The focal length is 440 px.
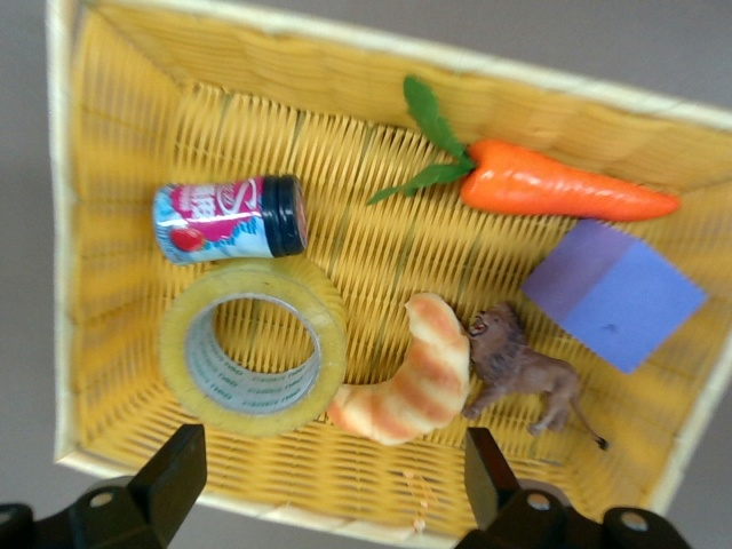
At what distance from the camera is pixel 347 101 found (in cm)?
25.1

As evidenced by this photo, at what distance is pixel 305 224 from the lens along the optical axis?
0.277 metres

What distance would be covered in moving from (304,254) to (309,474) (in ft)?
0.505

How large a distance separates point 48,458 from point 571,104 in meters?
0.442

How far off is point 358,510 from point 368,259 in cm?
17.0

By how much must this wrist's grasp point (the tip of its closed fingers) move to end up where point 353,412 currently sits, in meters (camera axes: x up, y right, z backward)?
(-0.034, 0.001, -0.140)

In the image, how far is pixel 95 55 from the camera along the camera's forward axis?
0.215 m

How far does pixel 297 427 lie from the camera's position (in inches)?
10.99

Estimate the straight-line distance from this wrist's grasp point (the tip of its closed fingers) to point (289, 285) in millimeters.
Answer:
110

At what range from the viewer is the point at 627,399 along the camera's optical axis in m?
0.303

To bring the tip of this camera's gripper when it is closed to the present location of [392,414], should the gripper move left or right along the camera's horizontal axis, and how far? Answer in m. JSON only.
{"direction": "right", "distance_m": 0.027}

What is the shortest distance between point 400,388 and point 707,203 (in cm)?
22.4

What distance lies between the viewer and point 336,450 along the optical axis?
1.062 feet

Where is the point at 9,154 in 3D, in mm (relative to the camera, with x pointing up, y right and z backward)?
(78, -231, -282)

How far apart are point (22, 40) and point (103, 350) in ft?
0.635

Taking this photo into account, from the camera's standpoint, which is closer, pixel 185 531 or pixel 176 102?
pixel 176 102

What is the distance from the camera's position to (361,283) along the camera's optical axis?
30.5 centimetres

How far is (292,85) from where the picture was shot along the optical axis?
0.244 meters

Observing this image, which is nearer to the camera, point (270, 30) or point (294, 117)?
point (270, 30)

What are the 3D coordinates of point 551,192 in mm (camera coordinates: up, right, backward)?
(48, 106, -255)

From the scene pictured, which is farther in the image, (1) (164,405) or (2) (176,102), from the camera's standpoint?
(1) (164,405)

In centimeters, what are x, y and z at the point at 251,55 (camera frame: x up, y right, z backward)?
(11.2, -6.0, -22.3)

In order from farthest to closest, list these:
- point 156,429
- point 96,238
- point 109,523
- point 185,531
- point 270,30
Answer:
point 185,531 → point 156,429 → point 96,238 → point 270,30 → point 109,523

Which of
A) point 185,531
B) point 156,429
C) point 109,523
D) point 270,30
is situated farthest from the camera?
point 185,531

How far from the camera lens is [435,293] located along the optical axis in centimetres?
30.6

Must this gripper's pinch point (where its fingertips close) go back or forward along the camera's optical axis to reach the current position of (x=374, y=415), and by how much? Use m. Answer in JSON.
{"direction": "forward", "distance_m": 0.136}

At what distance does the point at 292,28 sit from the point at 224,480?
27.6 centimetres
